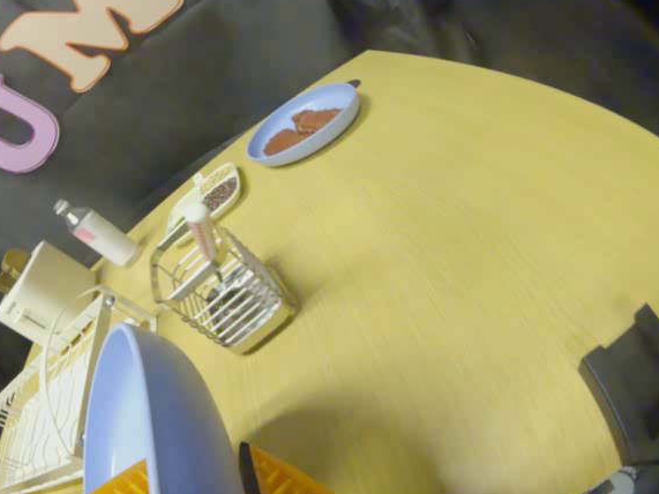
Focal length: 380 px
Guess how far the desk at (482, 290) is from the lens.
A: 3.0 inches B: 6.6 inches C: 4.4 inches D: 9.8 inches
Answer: D
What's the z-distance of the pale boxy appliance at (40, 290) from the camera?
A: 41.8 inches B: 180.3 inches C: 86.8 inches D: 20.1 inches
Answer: D
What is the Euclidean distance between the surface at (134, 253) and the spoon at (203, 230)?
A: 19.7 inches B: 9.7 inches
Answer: A
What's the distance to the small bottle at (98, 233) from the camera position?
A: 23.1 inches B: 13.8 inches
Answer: A
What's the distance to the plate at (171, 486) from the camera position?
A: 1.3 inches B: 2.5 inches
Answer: B
